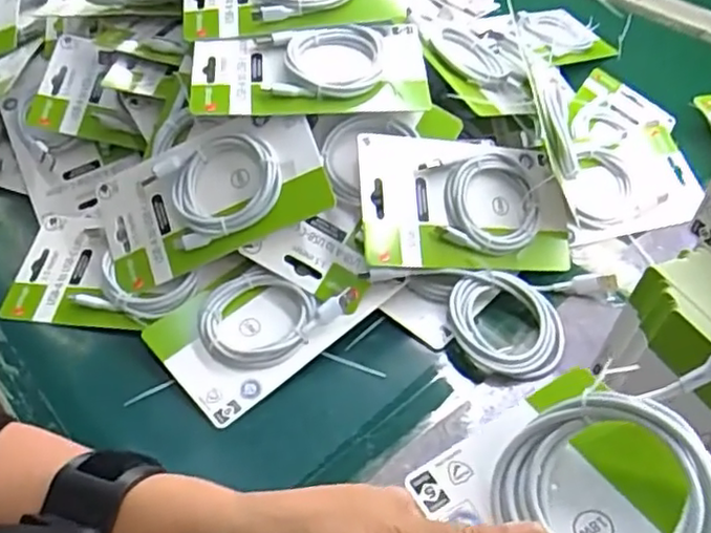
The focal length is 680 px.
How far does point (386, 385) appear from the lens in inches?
18.50

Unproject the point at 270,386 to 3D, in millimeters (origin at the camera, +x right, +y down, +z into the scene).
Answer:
(-59, 82, 465)

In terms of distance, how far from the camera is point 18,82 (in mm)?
640

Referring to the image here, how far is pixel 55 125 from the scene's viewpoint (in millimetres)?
595

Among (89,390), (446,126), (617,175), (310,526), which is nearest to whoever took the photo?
(310,526)

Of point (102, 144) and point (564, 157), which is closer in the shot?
point (564, 157)

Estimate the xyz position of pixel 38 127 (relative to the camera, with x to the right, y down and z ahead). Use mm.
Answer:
(-278, -122, 596)

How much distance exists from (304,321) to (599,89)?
412 millimetres

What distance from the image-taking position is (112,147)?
0.601m

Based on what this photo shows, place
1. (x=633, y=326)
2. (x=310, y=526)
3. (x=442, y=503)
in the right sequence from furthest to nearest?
(x=633, y=326) > (x=442, y=503) > (x=310, y=526)

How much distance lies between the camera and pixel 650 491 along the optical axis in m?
0.274

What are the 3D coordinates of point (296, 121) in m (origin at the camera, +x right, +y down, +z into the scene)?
(-0.044, -0.108, 0.506)

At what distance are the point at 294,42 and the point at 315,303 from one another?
0.206 metres

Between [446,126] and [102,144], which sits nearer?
[446,126]

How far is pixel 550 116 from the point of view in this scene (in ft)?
1.669

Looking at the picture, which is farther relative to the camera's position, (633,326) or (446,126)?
(446,126)

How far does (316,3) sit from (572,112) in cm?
26.7

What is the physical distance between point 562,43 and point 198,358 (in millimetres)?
542

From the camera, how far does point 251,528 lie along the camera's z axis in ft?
0.835

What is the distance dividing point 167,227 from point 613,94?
462 mm

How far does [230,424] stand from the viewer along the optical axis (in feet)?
1.476

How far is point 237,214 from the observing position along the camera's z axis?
0.491 metres

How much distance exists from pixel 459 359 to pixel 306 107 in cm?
21.6
